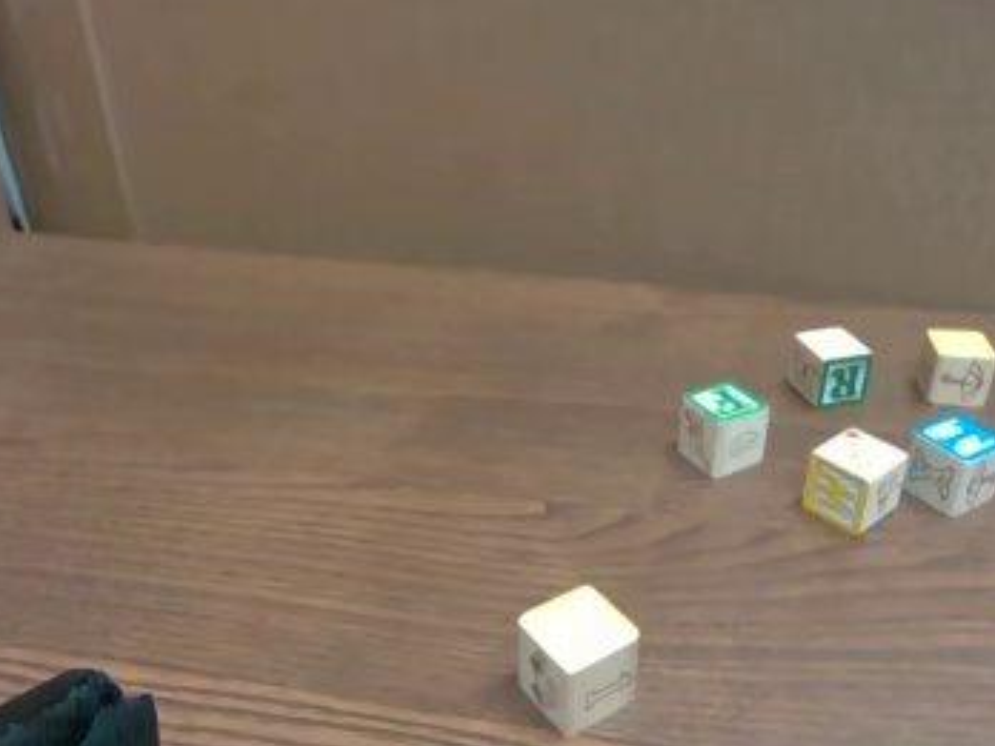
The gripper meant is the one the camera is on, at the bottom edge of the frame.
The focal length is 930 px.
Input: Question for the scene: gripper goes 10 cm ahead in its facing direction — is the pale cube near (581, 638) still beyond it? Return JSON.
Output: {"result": true}
